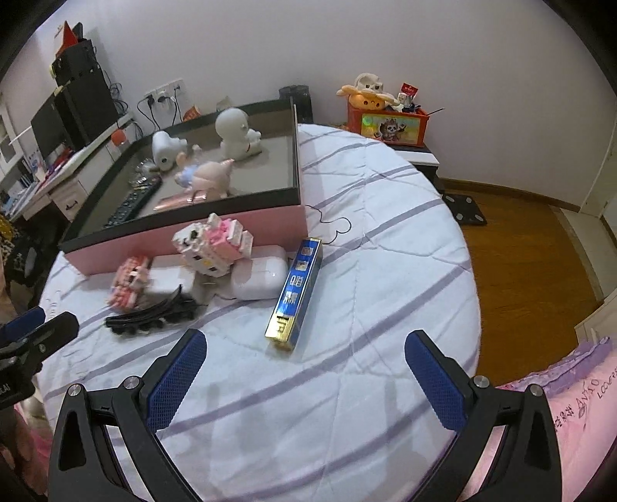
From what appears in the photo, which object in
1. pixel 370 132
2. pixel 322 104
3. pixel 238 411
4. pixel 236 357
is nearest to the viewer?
pixel 238 411

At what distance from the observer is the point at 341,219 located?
0.203 m

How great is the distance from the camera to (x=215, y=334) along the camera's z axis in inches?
6.07

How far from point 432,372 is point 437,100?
51.40 inches

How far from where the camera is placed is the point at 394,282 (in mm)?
163

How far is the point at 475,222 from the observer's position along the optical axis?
1.086m

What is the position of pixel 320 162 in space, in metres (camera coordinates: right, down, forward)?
(0.019, -0.119, 0.259)

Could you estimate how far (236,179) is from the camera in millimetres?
253

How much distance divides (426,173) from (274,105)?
2.576 ft

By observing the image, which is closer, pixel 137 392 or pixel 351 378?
pixel 137 392

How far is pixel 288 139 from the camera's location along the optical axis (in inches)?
11.78

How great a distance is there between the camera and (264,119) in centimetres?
29.6

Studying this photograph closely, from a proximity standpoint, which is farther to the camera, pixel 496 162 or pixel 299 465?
pixel 496 162

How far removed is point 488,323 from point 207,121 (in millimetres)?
1176

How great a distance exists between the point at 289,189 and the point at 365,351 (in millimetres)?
112

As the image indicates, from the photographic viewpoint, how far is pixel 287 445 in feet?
0.355

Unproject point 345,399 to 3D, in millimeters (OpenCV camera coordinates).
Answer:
(24, 78, 122)

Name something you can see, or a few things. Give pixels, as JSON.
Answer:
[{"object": "brown wooden floor", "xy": [520, 239]}]
